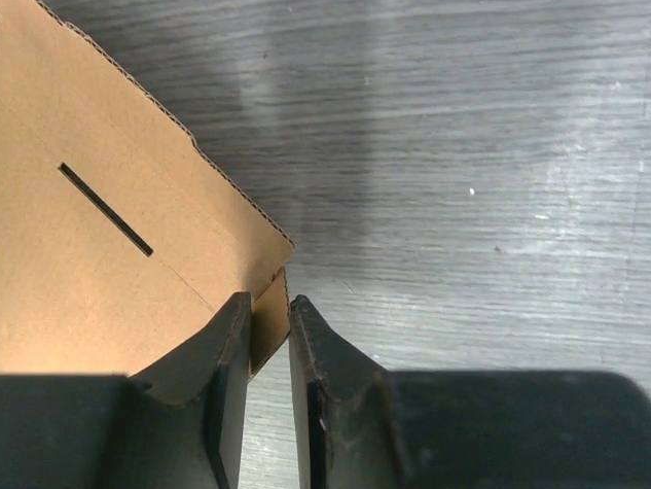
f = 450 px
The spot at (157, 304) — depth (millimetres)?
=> Roughly 172 millimetres.
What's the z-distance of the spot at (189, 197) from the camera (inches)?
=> Depth: 6.0 inches.
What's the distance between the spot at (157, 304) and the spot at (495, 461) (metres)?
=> Just about 0.162 metres.
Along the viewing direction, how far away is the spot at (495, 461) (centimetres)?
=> I'd say 3.1 centimetres.
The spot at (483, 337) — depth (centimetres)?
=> 16.0 centimetres, roughly.
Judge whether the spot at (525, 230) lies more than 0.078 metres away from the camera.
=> Yes.
